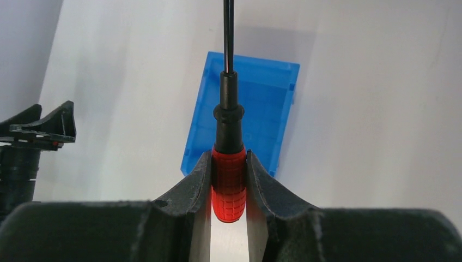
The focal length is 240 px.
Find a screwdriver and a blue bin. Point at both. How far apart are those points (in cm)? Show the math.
Screwdriver: pixel (228, 151), depth: about 13.0 cm
Blue bin: pixel (267, 76), depth: about 42.0 cm
Gap in the image plane: about 12.6 cm
Depth gap = 42.0 - 13.0 = 29.0 cm
Distance = sqrt(gap in the image plane^2 + depth gap^2) = sqrt(12.6^2 + 29.0^2) = 31.6 cm
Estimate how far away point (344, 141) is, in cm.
43.1
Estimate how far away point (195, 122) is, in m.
0.39
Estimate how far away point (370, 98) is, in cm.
42.5
